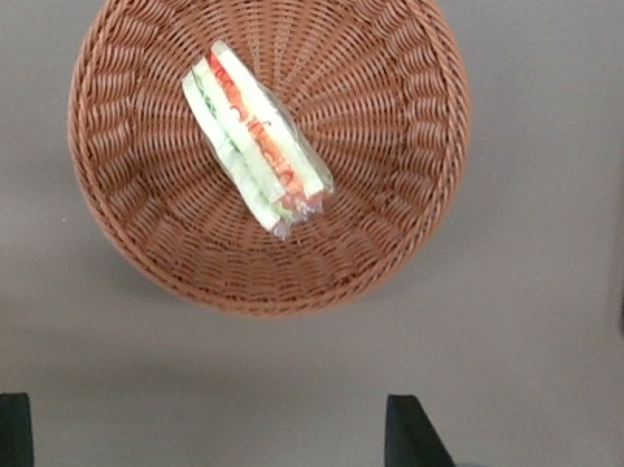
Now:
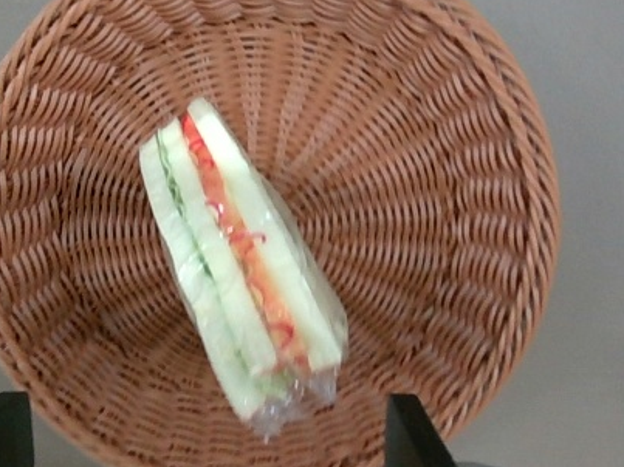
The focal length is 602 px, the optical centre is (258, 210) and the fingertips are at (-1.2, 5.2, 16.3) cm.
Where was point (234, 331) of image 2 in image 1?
[257, 180]
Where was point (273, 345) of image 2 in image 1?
[281, 184]
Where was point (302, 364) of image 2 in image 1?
[300, 192]
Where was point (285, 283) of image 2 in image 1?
[286, 147]
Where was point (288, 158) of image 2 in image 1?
[283, 75]
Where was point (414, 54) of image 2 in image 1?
out of view
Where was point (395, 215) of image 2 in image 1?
[362, 107]
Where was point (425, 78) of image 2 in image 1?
[370, 8]
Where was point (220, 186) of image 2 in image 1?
[238, 95]
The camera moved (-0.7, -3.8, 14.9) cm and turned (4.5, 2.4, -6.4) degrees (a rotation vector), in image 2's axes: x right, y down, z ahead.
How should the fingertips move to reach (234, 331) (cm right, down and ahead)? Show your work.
In image 1: (257, 180)
Lens distortion: small
Corrected for the turn = (257, 180) rotated by (-4.5, -2.4, 6.4) degrees = (233, 226)
Shift in y = 226 - 331 = -105 px
Pixels from centre = 226 - 210 = 16 px
Depth = (focal length * move down - pixels from centre * move ahead) / shift = (602 * (-3.8) - 16 * 14.9) / (-105) = (-2287.6 - 238.4) / (-105) = -2526 / (-105) = 24.1 cm
Right of the camera = (x - centre x) * depth / focal length = (234 - 258) * 24.1 / 602 = -1.0 cm
Down from the camera = (y - centre y) * depth / focal length = (331 - 210) * 24.1 / 602 = 4.8 cm
Offset = (right, down, depth) - fingertips = (-1.0, 4.8, 24.1) - (-1.2, 5.2, 16.3) = (0.2, -0.4, 7.8) cm
Between the fingers? no
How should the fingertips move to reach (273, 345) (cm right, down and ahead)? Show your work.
In image 1: (281, 184)
Lens distortion: small
Corrected for the turn = (281, 184) rotated by (-4.5, -2.4, 6.4) degrees = (256, 233)
Shift in y = 233 - 345 = -112 px
Pixels from centre = 233 - 210 = 23 px
Depth = (focal length * move down - pixels from centre * move ahead) / shift = (602 * (-3.8) - 23 * 14.9) / (-112) = (-2287.6 - 342.7) / (-112) = -2630.3 / (-112) = 23.5 cm
Right of the camera = (x - centre x) * depth / focal length = (273 - 258) * 23.5 / 602 = 0.6 cm
Down from the camera = (y - centre y) * depth / focal length = (345 - 210) * 23.5 / 602 = 5.3 cm
Offset = (right, down, depth) - fingertips = (0.6, 5.3, 23.5) - (-1.2, 5.2, 16.3) = (1.8, 0.1, 7.2) cm
Between the fingers? no
